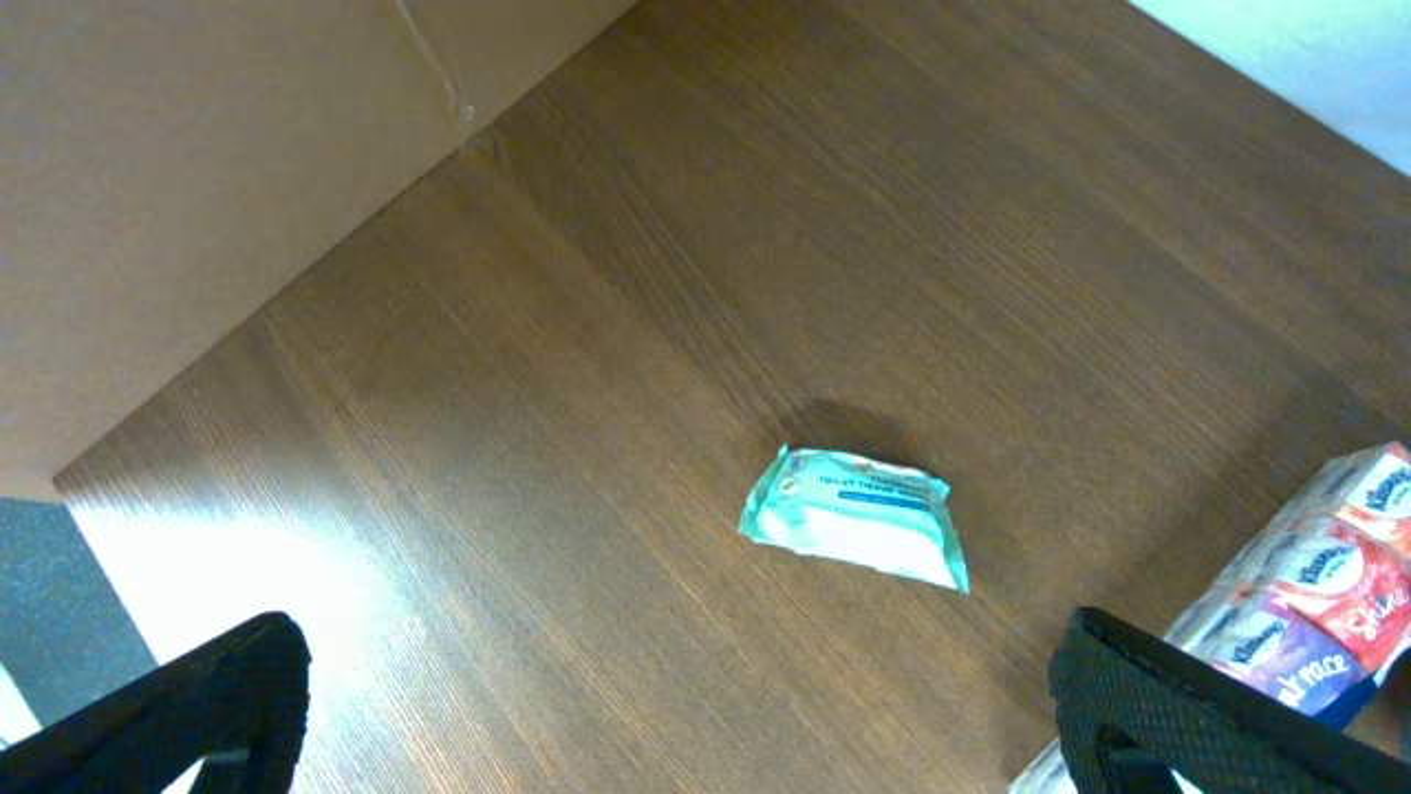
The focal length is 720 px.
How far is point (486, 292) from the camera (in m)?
0.505
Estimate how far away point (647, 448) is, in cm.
46.0
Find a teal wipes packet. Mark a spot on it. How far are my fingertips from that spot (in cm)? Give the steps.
Where the fingertips would meet: at (700, 652), depth ≈ 9.5 cm
Teal wipes packet: at (849, 508), depth ≈ 38.8 cm
Forward = object depth - fingertip depth = 38.8 - 9.5 = 29.3 cm
Right of the fingertips ≈ 7.8 cm
Down from the fingertips ≈ 2.6 cm
Total distance = √(forward² + right² + down²) = √(29.3² + 7.8² + 2.6²) = 30.4 cm
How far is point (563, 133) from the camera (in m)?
0.538
